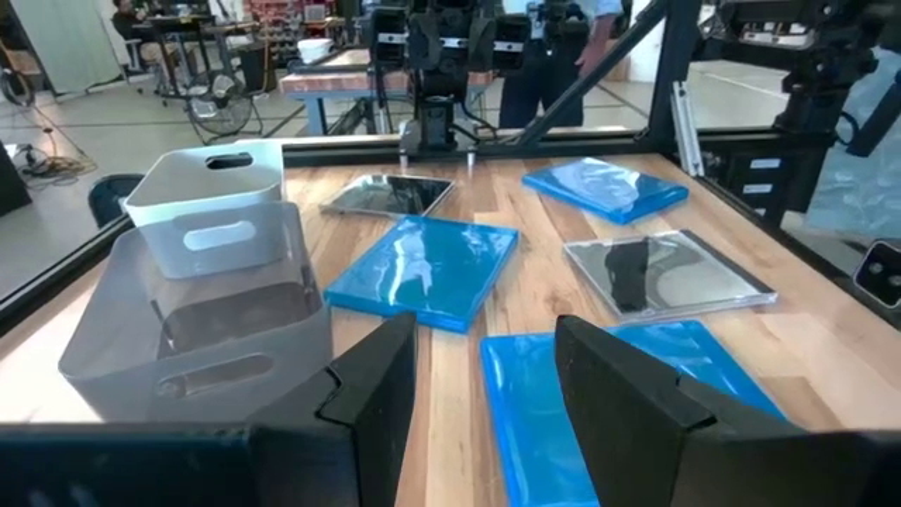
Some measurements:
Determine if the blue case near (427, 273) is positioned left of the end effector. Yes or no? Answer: yes
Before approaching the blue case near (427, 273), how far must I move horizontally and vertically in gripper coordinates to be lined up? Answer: left by 3.7 cm and down by 10.5 cm
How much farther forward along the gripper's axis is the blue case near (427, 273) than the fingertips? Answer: roughly 30.1 cm
